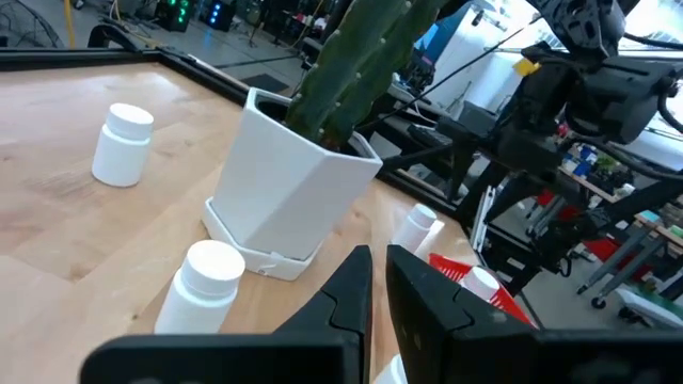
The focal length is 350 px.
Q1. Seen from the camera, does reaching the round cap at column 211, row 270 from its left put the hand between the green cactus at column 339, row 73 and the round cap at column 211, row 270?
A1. no

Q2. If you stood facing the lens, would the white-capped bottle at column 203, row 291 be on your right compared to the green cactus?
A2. yes

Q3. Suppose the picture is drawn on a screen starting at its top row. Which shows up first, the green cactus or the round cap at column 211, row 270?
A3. the green cactus

